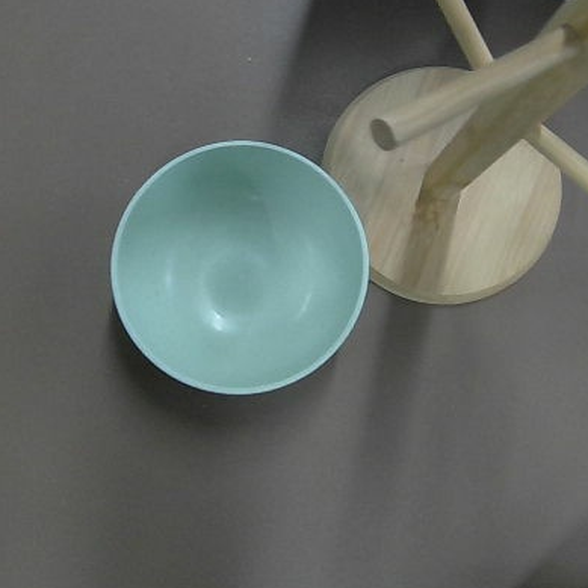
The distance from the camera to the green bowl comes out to 41.3 cm.
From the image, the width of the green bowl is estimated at 13.3 cm.
